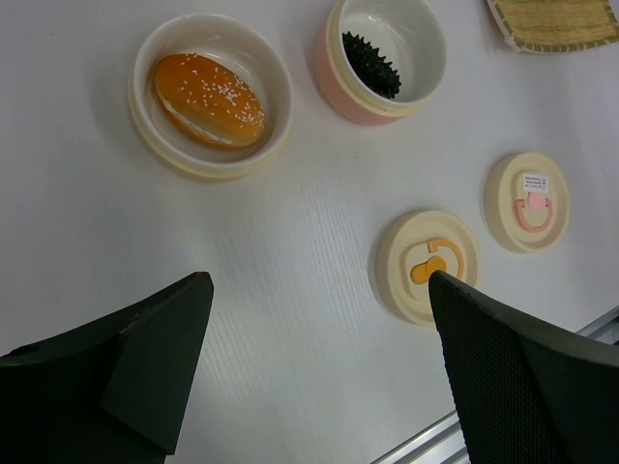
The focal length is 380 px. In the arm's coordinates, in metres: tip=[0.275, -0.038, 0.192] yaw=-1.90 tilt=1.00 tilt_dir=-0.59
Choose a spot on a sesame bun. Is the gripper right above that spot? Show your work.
Sesame bun: pixel (205, 99)
Where the gripper would land: (241, 271)
Offset right in the image ≈ -0.037 m
Offset up in the image ≈ 0.116 m
Image right, in the arm's axes = (cos(yaw), sin(yaw)) = (cos(-1.90), sin(-1.90)) = (-0.323, -0.946)
Image up, in the arm's axes = (-sin(yaw), cos(yaw)) = (0.946, -0.323)
Move = offset right · image right + offset up · image up = -0.037 · (-0.323, -0.946) + 0.116 · (0.946, -0.323) = (0.122, -0.002) m
New position = tip + move = (0.275, -0.038) + (0.122, -0.002) = (0.397, -0.040) m
Length of the move = √(0.122² + (-0.002)²) = 0.122 m
Lined up (within 0.02 m)? 0.122 ≥ 0.02, so no
